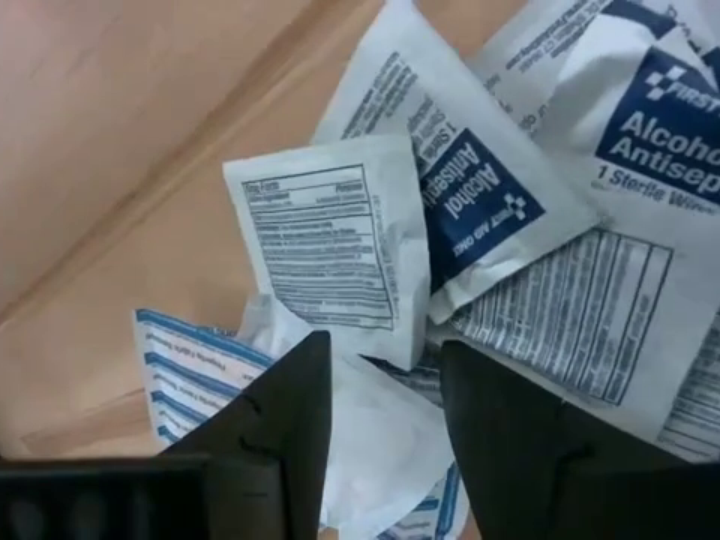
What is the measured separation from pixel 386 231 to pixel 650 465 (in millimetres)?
61

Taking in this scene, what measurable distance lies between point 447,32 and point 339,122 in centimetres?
2.6

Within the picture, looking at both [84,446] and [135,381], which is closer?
[135,381]

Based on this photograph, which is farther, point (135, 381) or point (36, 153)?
point (135, 381)

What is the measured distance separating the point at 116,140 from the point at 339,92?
0.074m

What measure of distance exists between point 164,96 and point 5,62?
6.1 cm

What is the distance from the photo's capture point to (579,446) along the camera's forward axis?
0.062 metres

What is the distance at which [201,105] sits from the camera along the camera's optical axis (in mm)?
117

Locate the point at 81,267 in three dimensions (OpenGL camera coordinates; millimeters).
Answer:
(-98, 1, -167)

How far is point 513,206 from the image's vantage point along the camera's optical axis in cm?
8.7

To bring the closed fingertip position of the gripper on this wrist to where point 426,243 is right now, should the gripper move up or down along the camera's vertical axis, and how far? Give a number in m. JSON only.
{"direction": "up", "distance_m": 0.025}

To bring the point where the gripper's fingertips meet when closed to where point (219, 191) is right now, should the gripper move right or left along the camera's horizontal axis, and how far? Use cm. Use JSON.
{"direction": "left", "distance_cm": 4.3}

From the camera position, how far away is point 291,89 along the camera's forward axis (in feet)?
0.346

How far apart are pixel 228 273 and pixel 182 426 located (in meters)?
0.058

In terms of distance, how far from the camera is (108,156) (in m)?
0.138

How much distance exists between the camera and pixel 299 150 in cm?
10.4

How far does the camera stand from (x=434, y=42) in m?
0.084

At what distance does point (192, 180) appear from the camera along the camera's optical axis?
12.9 cm

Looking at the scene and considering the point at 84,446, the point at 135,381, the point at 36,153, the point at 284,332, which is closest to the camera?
the point at 284,332

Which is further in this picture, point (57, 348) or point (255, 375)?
point (57, 348)

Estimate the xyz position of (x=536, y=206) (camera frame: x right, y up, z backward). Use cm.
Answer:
(3.0, 1.1, -8.4)

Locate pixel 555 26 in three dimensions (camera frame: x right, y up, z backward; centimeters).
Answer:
(3.2, 4.0, -8.0)

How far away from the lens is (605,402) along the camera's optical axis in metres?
0.091

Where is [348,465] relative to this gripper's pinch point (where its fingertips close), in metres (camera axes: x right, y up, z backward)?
(-0.009, -0.034, -0.024)

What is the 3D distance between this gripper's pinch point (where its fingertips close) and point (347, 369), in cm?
1.6

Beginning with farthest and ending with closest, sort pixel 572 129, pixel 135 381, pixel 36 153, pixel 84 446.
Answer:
pixel 84 446 → pixel 135 381 → pixel 36 153 → pixel 572 129
